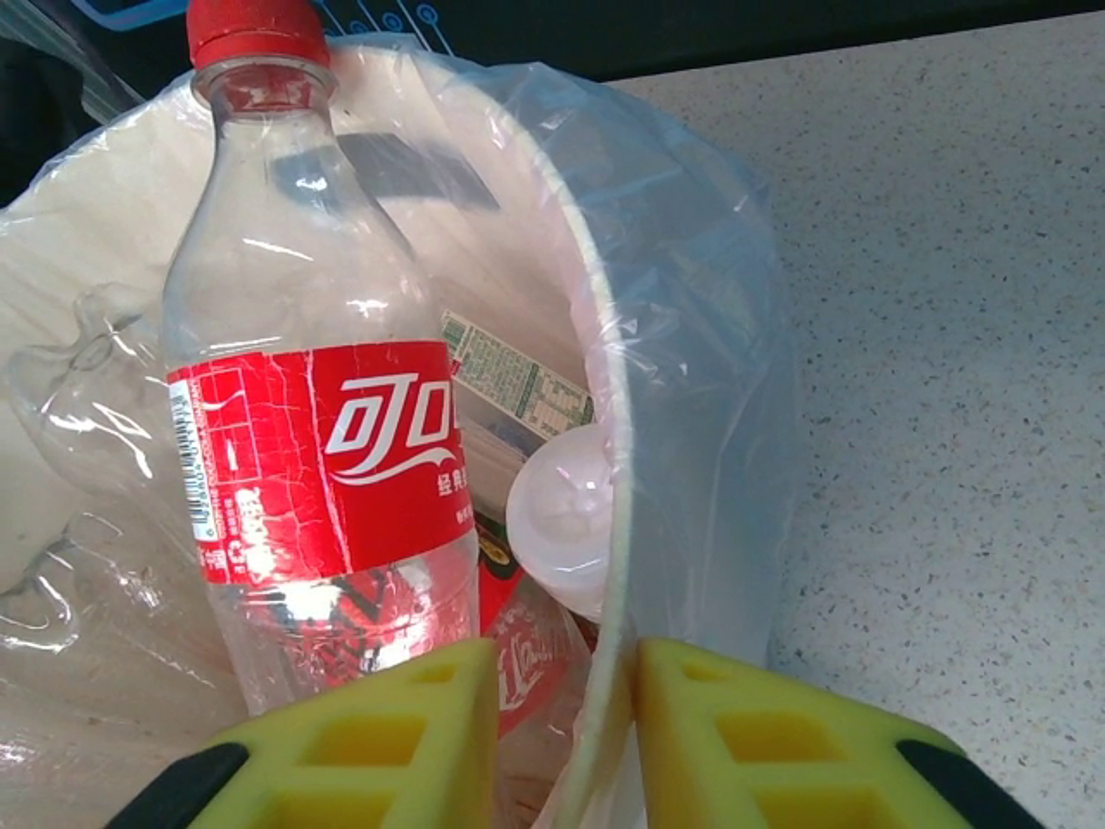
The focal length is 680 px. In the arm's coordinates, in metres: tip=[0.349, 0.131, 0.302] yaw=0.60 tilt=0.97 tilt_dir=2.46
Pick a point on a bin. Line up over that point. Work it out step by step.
Bin: pixel (605, 380)
Where the gripper would land: (787, 727)
Offset right in the picture ≈ 0.009 m (measured parallel to the ground, though from here the point appears left of the landing spot)
Offset up in the picture ≈ 0.043 m
Picture right, in the arm's axes = (cos(yaw), sin(yaw)) = (cos(0.60), sin(0.60)) = (0.825, 0.565)
Picture up, in the arm's axes = (-sin(yaw), cos(yaw)) = (-0.565, 0.825)
Move = offset right × picture right + offset up × picture up = 0.009 × (0.825, 0.565) + 0.043 × (-0.565, 0.825) = (-0.017, 0.041) m
Goal = tip + move = (0.349, 0.131) + (-0.017, 0.041) = (0.332, 0.172) m
Distance to move = √((-0.017)² + 0.041²) = 0.044 m
Already lined up (within 0.02 m)? 0.044 ≥ 0.02, so no
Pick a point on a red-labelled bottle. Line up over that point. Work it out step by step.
Red-labelled bottle: pixel (320, 467)
Where the gripper would land: (787, 727)
Offset right in the picture ≈ -0.055 m
Offset up in the picture ≈ 0.042 m
Picture right, in the arm's axes = (cos(yaw), sin(yaw)) = (cos(0.60), sin(0.60)) = (0.825, 0.565)
Picture up, in the arm's axes = (-sin(yaw), cos(yaw)) = (-0.565, 0.825)
Move = offset right × picture right + offset up × picture up = -0.055 × (0.825, 0.565) + 0.042 × (-0.565, 0.825) = (-0.069, 0.004) m
Goal = tip + move = (0.349, 0.131) + (-0.069, 0.004) = (0.280, 0.135) m
Distance to move = √((-0.069)² + 0.004²) = 0.069 m
Already lined up (within 0.02 m)? 0.069 ≥ 0.02, so no
